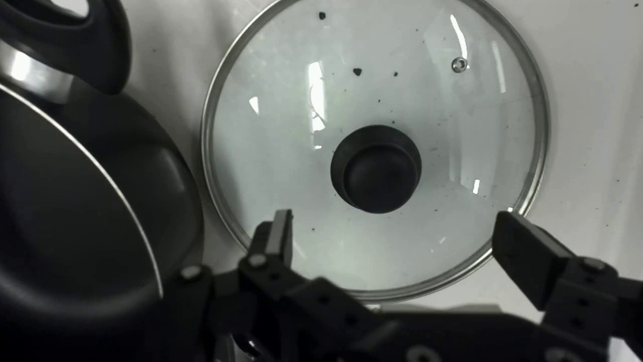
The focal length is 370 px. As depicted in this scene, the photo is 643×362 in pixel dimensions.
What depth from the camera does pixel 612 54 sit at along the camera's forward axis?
0.24m

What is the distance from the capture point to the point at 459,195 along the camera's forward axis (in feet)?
0.90

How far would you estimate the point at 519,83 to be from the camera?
9.77 inches

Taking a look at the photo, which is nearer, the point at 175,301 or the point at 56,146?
the point at 175,301

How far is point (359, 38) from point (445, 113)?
0.258ft

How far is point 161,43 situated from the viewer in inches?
10.01

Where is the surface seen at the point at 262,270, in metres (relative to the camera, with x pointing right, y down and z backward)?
(-0.018, 0.027, -0.111)

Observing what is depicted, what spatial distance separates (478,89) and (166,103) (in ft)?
0.72

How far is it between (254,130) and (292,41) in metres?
0.07

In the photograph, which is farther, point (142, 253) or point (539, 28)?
point (142, 253)

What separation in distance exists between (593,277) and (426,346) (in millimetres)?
68

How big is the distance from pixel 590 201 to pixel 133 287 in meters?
0.36

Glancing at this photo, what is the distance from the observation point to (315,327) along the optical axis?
85 millimetres

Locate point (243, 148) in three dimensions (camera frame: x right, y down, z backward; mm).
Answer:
(-59, -25, -275)

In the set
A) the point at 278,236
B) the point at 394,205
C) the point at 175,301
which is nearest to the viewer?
the point at 175,301

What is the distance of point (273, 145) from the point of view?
27.4cm

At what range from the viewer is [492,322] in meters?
0.09

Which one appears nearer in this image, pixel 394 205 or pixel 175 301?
pixel 175 301

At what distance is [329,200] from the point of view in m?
0.29

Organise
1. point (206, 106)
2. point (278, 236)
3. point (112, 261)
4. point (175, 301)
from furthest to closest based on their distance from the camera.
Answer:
1. point (112, 261)
2. point (206, 106)
3. point (278, 236)
4. point (175, 301)

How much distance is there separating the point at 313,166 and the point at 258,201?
53mm

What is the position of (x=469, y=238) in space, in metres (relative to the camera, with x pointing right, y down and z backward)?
(0.112, 0.043, -0.281)

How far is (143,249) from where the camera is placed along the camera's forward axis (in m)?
0.30
